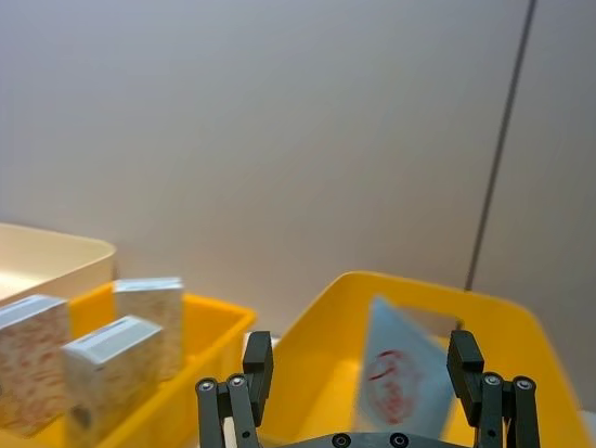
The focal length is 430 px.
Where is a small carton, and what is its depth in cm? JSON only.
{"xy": [113, 362], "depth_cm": 28.6}
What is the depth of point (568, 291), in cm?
45.4
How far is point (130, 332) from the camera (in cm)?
31.5
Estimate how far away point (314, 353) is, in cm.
40.0
